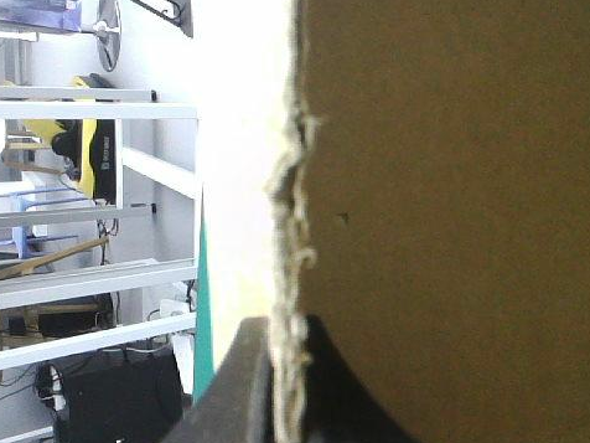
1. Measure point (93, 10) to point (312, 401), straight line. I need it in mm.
Estimated: 4195 mm.
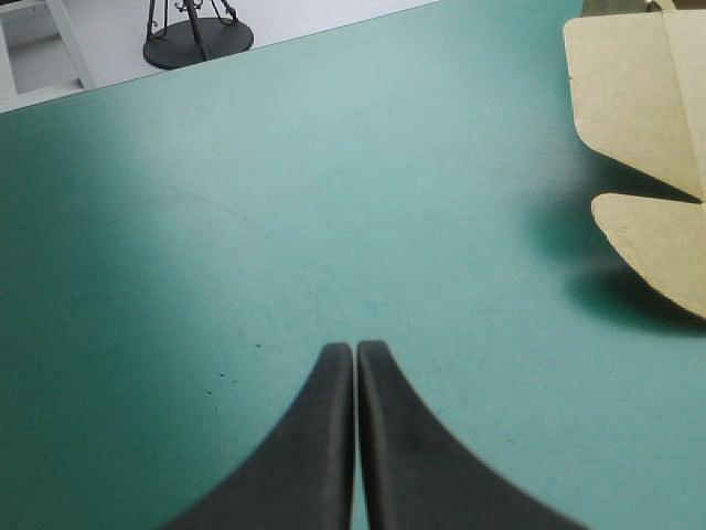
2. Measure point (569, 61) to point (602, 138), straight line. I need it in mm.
Estimated: 72 mm.
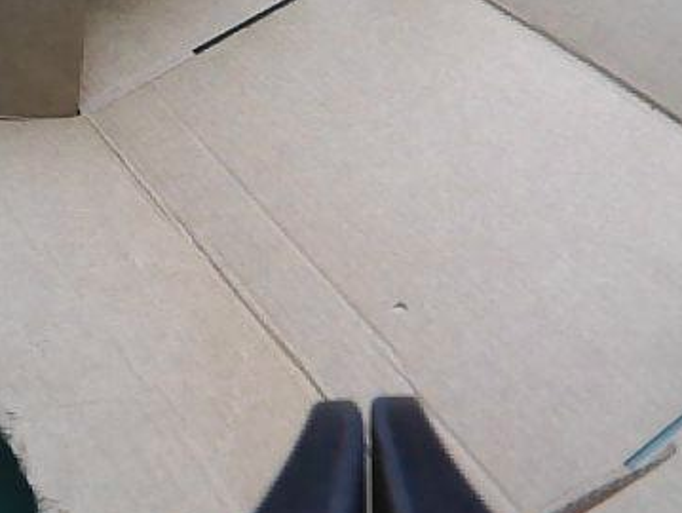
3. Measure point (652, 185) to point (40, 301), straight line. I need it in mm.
Estimated: 223 mm.
